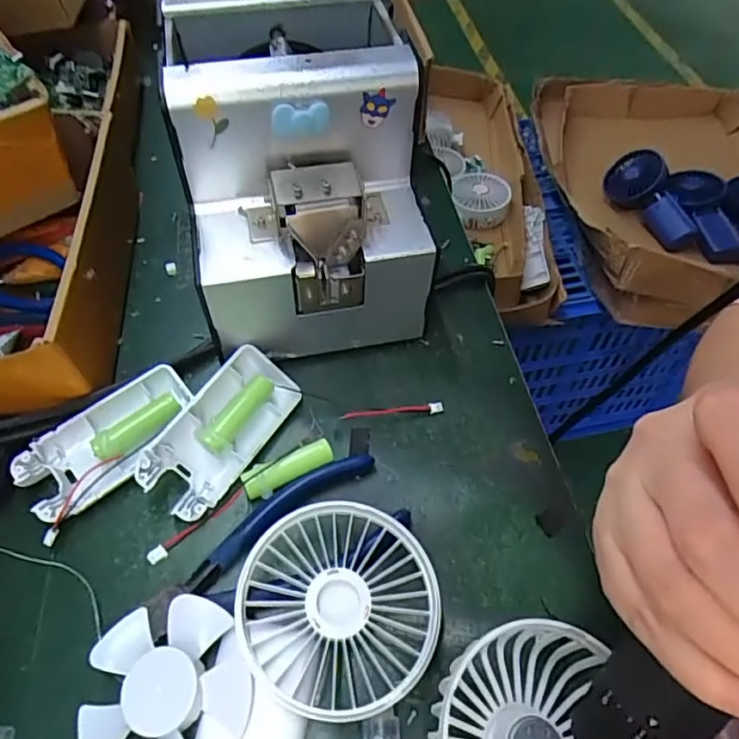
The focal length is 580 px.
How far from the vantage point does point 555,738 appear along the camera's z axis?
231 mm

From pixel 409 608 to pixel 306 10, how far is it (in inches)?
12.39

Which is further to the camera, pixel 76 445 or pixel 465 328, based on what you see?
pixel 465 328

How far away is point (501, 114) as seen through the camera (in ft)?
3.335

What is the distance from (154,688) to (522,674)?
15.5 centimetres

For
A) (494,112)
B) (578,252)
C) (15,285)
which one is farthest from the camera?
(494,112)

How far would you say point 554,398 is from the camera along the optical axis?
40.11 inches

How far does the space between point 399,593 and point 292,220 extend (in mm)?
183

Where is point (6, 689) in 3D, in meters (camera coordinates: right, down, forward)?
(-0.158, 0.139, 0.251)

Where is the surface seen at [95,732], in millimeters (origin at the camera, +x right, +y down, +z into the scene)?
(-111, 147, 235)

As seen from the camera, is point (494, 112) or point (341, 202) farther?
point (494, 112)

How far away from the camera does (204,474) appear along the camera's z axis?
0.307 m

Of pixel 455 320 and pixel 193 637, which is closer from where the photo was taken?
pixel 193 637

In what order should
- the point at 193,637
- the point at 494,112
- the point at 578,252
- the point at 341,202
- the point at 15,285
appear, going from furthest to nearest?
the point at 494,112
the point at 578,252
the point at 15,285
the point at 341,202
the point at 193,637

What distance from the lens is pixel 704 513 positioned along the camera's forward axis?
0.154 meters

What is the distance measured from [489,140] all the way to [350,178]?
890mm

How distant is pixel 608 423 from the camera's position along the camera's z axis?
3.755 ft

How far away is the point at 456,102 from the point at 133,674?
100.4cm

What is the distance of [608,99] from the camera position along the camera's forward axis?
101.8 cm

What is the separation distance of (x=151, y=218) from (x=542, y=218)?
0.592 m

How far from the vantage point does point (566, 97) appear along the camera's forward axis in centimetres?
99.7

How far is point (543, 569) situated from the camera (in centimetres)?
28.7

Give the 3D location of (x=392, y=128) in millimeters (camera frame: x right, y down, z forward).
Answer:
(12, -123, 292)
